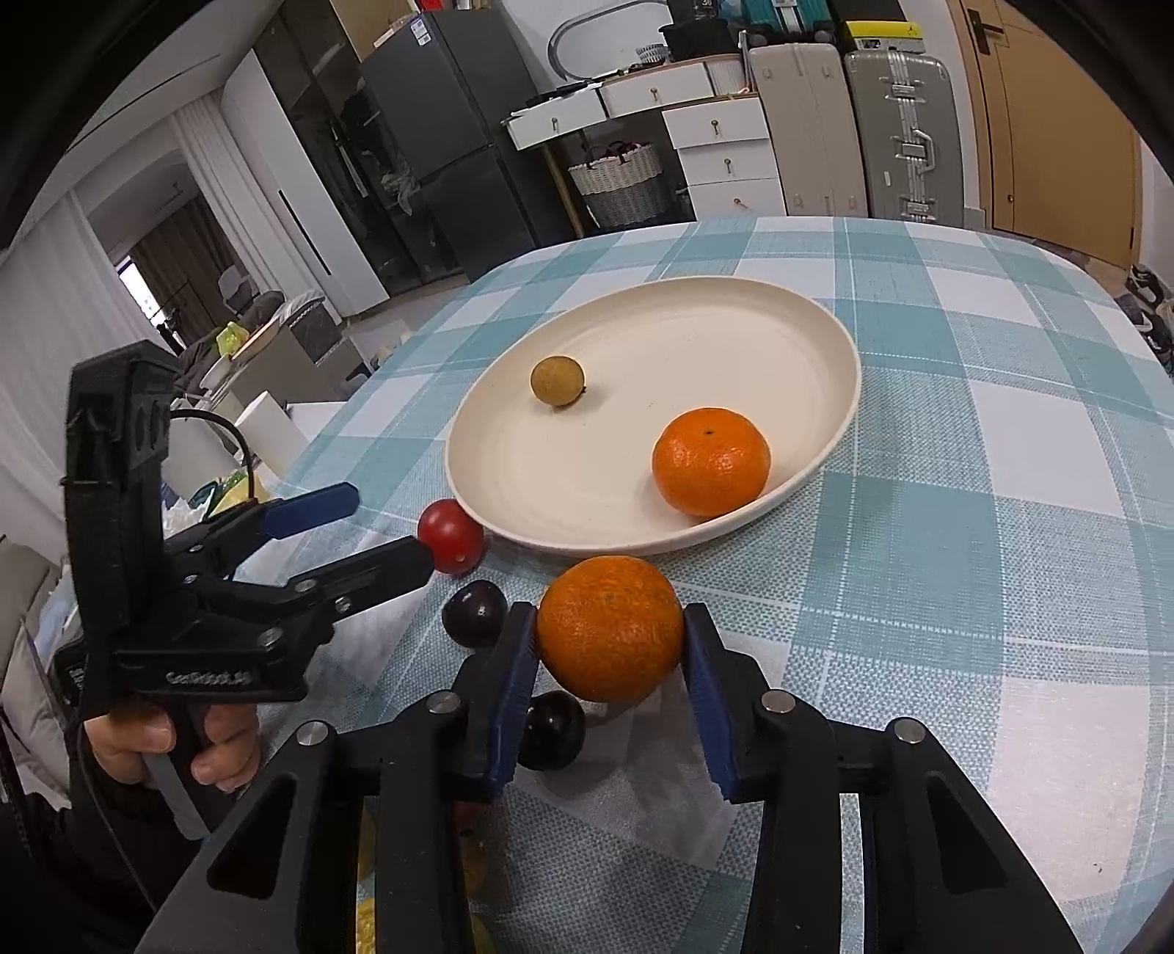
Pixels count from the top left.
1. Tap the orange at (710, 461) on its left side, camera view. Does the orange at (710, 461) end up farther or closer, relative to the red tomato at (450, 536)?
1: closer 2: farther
2
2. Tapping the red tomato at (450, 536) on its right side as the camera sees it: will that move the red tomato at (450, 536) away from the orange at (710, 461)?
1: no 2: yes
2
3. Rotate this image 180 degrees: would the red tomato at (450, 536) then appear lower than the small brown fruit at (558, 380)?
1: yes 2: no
2
